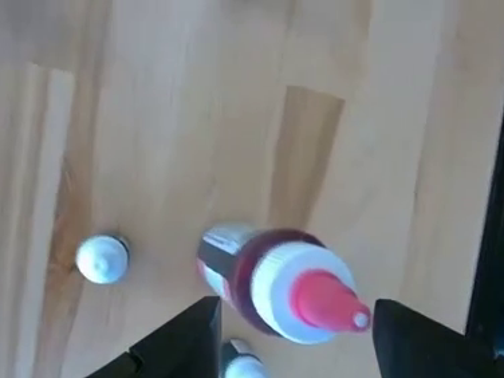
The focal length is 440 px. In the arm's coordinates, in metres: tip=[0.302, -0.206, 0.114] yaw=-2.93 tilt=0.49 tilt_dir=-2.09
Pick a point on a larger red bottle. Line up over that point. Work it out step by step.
Larger red bottle: at (270, 268)
Going straight down, the gripper lands at: (305, 321)
Gap right in the picture ≈ -0.006 m
Gap up in the picture ≈ 0.014 m
Picture right, in the arm's axes = (cos(yaw), sin(yaw)) = (cos(-2.93), sin(-2.93)) = (-0.978, -0.210)
Picture up, in the arm's axes = (-sin(yaw), cos(yaw)) = (0.210, -0.978)
Move = gap right × picture right + gap up × picture up = -0.006 × (-0.978, -0.210) + 0.014 × (0.210, -0.978) = (0.009, -0.012) m
New position = tip + move = (0.302, -0.206) + (0.009, -0.012) = (0.311, -0.218) m
Distance to move = √(0.009² + (-0.012)²) = 0.015 m
Lined up before the move (within 0.02 m)? 0.015 < 0.02, so yes
